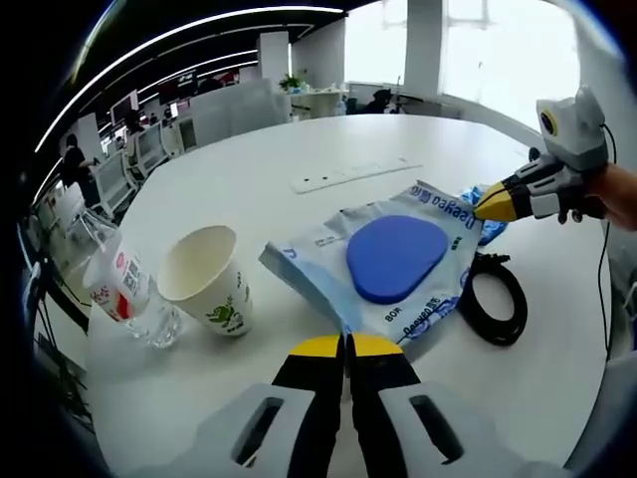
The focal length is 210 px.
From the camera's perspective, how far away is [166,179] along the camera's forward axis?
447 millimetres

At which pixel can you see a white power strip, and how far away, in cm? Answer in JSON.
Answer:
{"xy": [348, 177], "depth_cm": 37.2}

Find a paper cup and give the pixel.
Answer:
(204, 284)

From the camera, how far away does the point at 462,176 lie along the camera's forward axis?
0.402m

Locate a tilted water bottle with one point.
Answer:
[114,299]

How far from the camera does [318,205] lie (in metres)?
0.308

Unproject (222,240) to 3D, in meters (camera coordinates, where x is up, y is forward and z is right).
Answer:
(0.004, 0.152, -0.094)

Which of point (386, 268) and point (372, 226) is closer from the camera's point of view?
point (386, 268)

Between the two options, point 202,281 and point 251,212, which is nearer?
point 202,281

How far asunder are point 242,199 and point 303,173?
5.03 inches

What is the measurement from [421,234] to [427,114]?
249.3 cm

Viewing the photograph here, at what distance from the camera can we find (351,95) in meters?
2.262

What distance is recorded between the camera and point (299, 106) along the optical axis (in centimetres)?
414.3

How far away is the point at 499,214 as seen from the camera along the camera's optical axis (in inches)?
6.42

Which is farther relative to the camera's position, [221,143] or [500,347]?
[221,143]

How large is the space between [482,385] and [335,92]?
3351 mm

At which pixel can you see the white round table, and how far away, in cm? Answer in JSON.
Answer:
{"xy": [249, 189], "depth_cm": 35.2}

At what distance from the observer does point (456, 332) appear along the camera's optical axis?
166 mm

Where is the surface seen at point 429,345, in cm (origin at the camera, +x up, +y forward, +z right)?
(-8.8, 16.0, 8.1)

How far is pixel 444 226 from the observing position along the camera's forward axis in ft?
0.656

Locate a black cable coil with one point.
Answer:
(493,299)

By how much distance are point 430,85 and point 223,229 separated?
301.4cm
